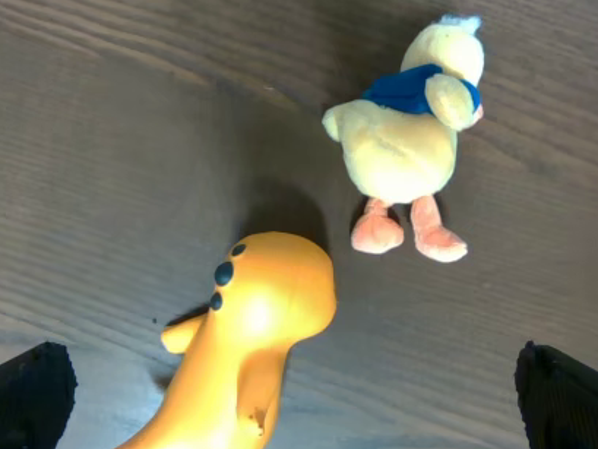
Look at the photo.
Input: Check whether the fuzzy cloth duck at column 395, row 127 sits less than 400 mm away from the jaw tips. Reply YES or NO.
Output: YES.
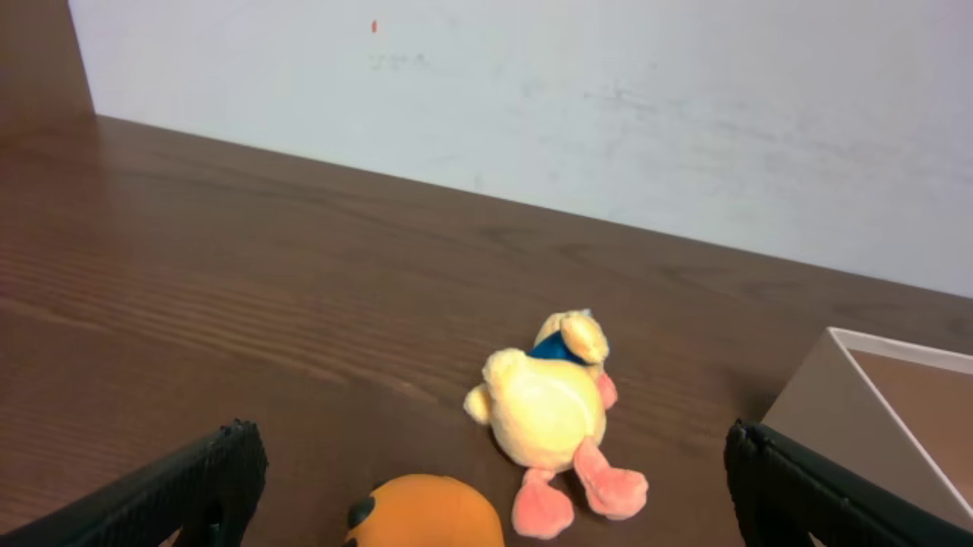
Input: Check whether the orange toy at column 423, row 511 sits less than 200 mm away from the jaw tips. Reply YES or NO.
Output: YES.
